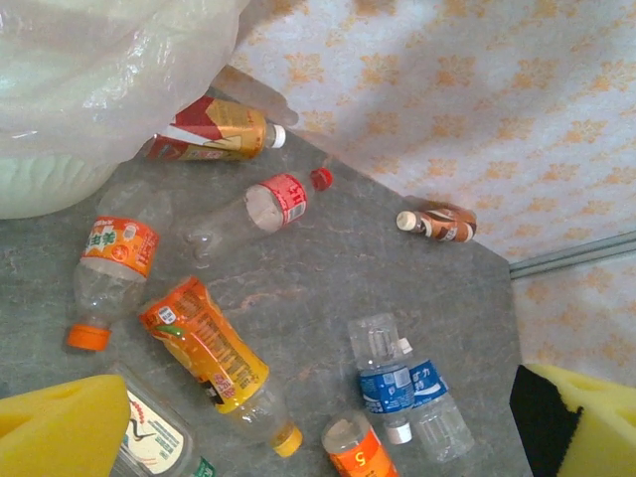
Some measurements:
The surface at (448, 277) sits 73.5 centimeters from the camera.
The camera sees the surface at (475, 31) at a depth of 43.8 centimeters.
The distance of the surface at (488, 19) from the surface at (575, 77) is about 14.6 centimeters.
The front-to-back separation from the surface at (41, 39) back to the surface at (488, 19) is 27.8 centimeters.
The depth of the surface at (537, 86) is 49.4 centimeters.
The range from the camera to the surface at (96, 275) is 32.8 centimeters.
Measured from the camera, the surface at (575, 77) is 47.5 centimeters away.
